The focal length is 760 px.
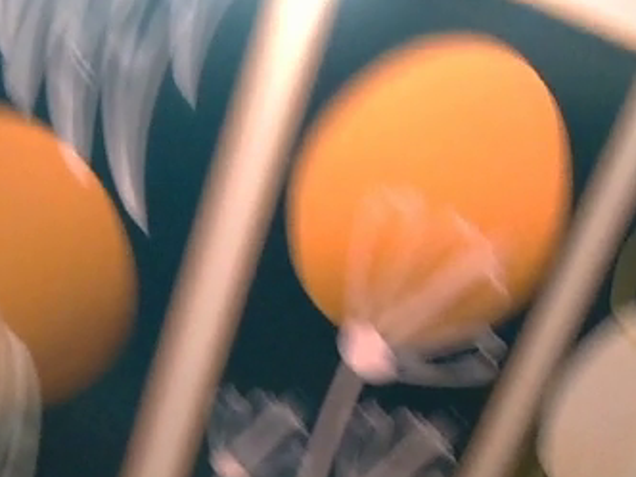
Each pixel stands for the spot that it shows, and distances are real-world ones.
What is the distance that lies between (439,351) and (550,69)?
0.849 ft

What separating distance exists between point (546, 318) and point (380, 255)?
0.204 m

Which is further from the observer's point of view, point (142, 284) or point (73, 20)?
point (142, 284)

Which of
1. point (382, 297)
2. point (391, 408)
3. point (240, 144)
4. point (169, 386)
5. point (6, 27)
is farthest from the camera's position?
point (391, 408)

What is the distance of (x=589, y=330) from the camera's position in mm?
772

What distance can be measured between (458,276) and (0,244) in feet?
1.267

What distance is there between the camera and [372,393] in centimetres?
69.1

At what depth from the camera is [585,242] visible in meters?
0.731

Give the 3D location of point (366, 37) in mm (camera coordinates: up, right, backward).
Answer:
(147, 35, -579)

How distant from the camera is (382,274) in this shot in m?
0.654

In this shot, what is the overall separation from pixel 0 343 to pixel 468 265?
0.398m

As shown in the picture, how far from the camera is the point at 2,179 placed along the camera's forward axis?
0.505 metres

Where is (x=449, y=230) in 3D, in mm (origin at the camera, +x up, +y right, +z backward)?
(5, 111, -666)

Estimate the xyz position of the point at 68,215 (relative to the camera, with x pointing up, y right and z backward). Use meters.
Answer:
(0.016, -0.178, -0.531)

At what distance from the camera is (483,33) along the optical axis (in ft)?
2.024

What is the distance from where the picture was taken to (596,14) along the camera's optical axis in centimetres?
65.2

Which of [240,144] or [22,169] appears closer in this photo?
[22,169]

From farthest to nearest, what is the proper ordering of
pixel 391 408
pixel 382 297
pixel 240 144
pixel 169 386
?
pixel 391 408 → pixel 382 297 → pixel 169 386 → pixel 240 144

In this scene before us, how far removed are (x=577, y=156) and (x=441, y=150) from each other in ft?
0.457

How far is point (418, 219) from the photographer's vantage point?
64.9 cm

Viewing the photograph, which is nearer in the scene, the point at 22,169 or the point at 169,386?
the point at 22,169

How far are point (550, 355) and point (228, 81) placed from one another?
1.409 feet

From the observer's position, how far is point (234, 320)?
0.610 metres
